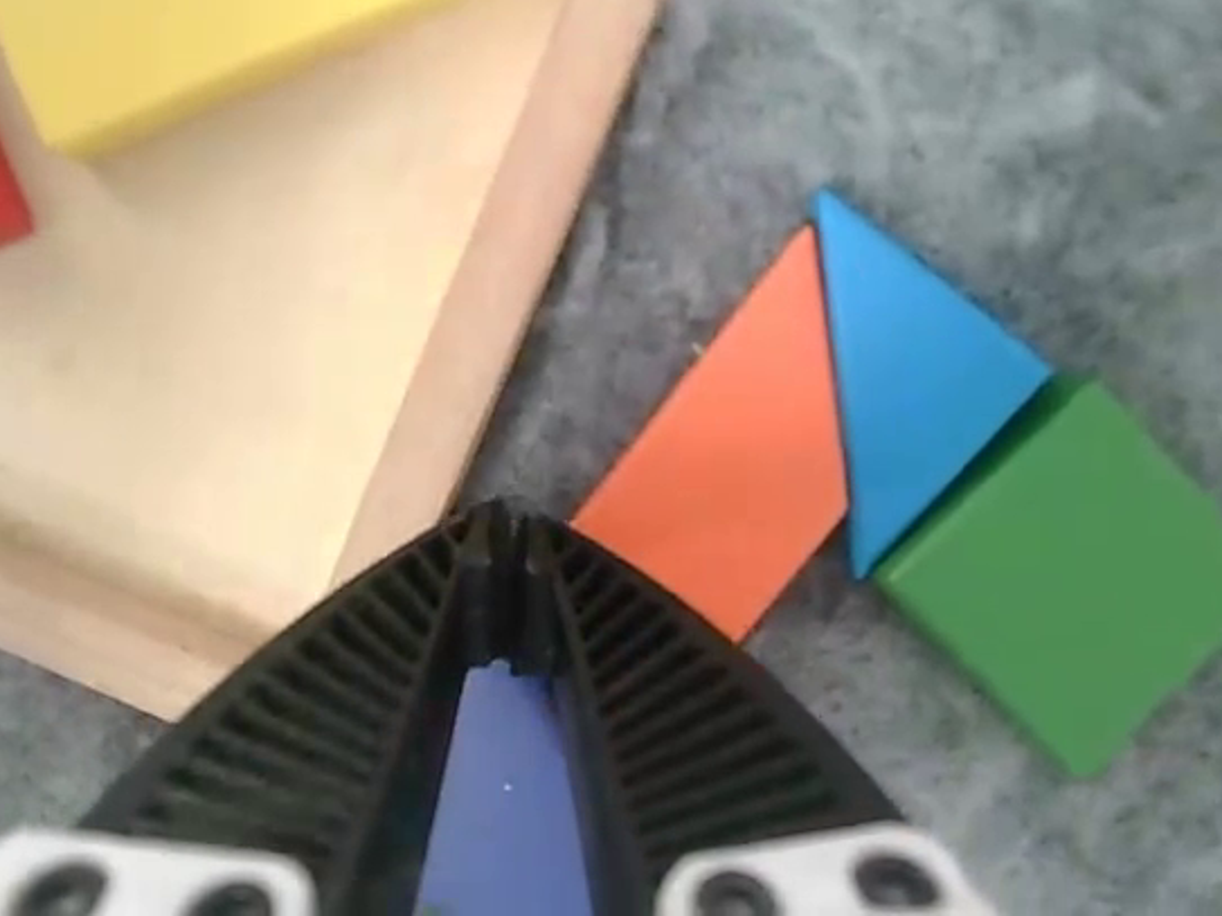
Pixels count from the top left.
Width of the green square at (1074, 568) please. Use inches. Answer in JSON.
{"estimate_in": 1.4}
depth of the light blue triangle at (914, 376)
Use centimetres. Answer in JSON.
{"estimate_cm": 12.0}
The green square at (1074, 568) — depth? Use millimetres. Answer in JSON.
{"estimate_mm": 121}
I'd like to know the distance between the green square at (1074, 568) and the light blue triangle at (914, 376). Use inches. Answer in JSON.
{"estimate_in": 1.2}
